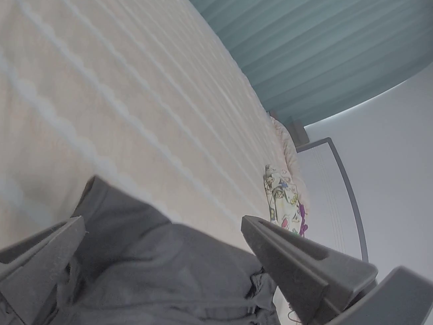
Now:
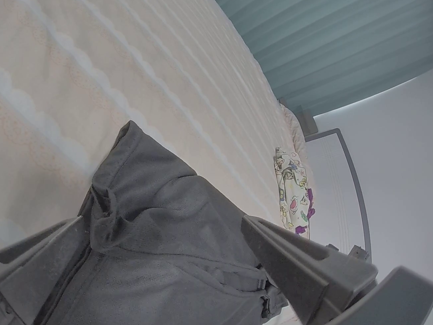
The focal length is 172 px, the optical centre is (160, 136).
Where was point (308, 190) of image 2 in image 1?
[300, 206]
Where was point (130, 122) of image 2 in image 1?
[95, 178]
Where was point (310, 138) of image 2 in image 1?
[301, 148]
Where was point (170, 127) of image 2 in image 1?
[144, 170]
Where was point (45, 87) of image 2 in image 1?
[6, 145]
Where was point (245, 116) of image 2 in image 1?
[232, 139]
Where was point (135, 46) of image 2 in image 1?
[106, 83]
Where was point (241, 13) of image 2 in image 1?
[229, 27]
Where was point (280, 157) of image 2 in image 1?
[270, 176]
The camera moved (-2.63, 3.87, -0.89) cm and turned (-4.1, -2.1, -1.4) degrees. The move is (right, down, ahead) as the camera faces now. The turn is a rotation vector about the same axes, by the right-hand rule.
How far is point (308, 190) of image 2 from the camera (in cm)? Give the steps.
In image 1: (300, 206)
Lens distortion: too large to triangulate
Estimated depth ≈ 55.3 cm
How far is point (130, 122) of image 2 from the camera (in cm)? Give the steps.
In image 1: (95, 178)
Lens distortion: small
With the camera's turn undone = (95, 178) rotated by (4.1, 2.1, 1.4) degrees = (102, 163)
Disparity in y = 163 - 122 = 41 px
Pixels from centre = 163 - 136 = 27 px
Depth = (focal length × move down - pixels from centre × move ahead) / disparity = (172 × 3.87 - 27 × (-0.89)) / 41 = (665.64 - (-24.03)) / 41 = 689.67 / 41 = 16.8 cm
